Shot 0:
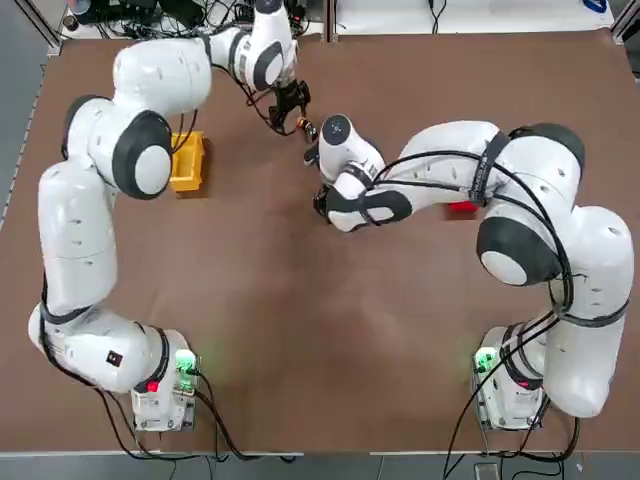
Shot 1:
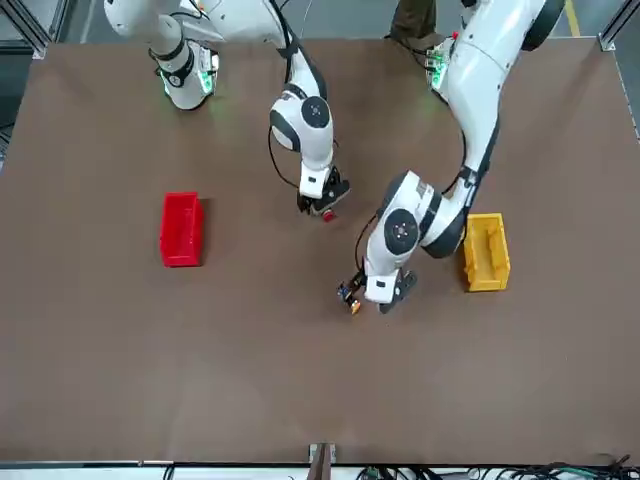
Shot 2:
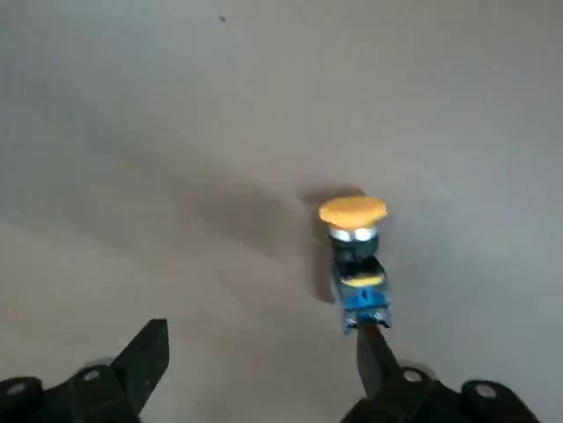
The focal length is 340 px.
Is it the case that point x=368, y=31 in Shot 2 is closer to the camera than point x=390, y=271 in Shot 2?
Yes.
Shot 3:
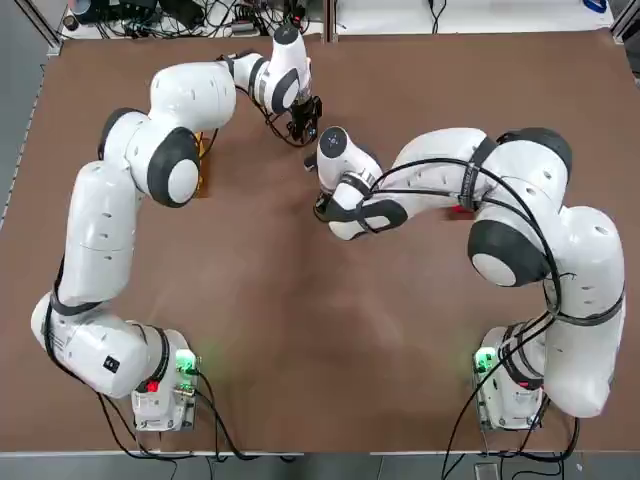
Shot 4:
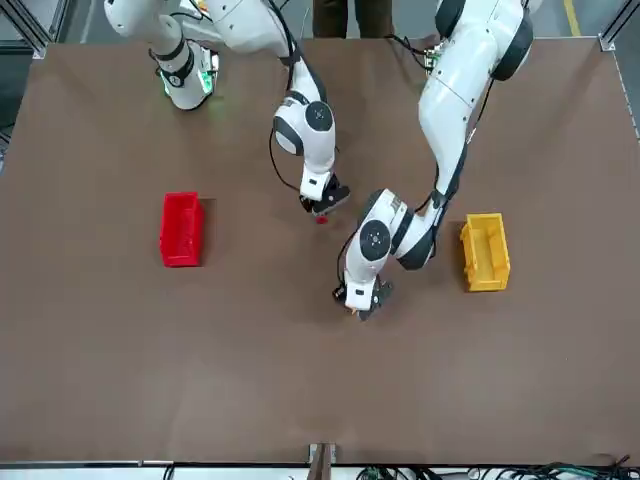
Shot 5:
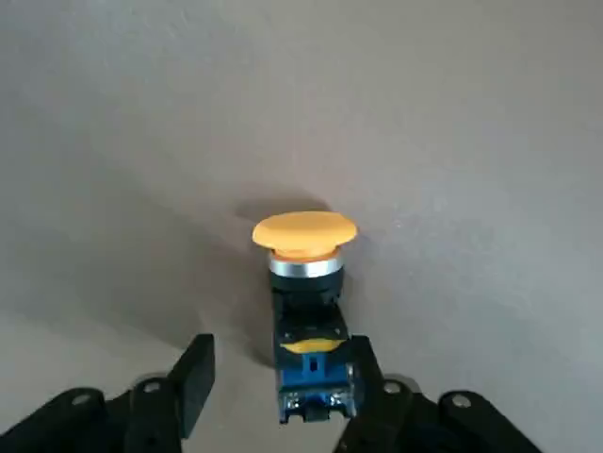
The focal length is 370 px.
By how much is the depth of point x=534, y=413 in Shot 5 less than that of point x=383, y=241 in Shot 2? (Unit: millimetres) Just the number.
43
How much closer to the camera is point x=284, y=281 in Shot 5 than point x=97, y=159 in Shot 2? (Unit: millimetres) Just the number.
79
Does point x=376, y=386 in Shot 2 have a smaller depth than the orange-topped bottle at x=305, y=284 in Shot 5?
Yes.
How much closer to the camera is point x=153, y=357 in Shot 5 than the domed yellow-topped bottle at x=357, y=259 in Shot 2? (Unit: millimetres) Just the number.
44
